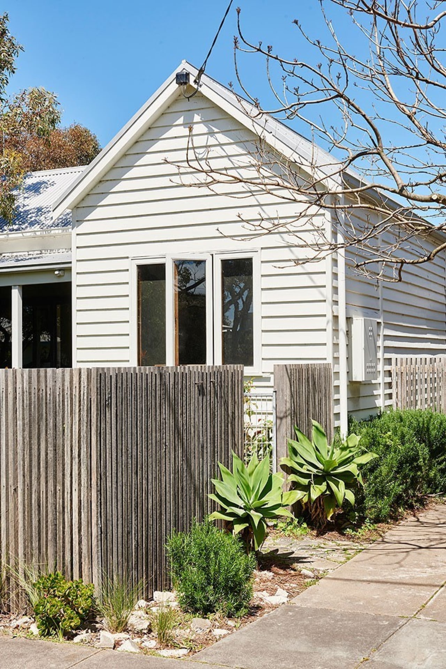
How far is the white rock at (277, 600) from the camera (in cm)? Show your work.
Opposite edges: (263, 600), (288, 600)
True size ≈ 19.0 cm
Apparent size = 288 - 263 = 25 px
Focal length ≈ 760 px
Distance = focal length · true size / apparent size = 760 · 19.0 / 25 = 577.6 cm
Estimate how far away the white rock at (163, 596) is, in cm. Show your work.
Opposite edges: (153, 597), (175, 598)
True size ≈ 17.1 cm
Apparent size = √((175 - 153)² + (598 - 597)²) = 22 px
Distance = focal length · true size / apparent size = 760 · 17.1 / 22 = 590.7 cm
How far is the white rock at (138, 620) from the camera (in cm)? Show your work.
Opposite edges: (127, 623), (150, 623)
True size ≈ 16.0 cm
Apparent size = 150 - 127 = 23 px
Distance = focal length · true size / apparent size = 760 · 16.0 / 23 = 528.7 cm
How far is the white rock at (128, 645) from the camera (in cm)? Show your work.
Opposite edges: (116, 649), (140, 652)
True size ≈ 14.9 cm
Apparent size = √((140 - 116)² + (652 - 649)²) = 24 px
Distance = focal length · true size / apparent size = 760 · 14.9 / 24 = 471.8 cm
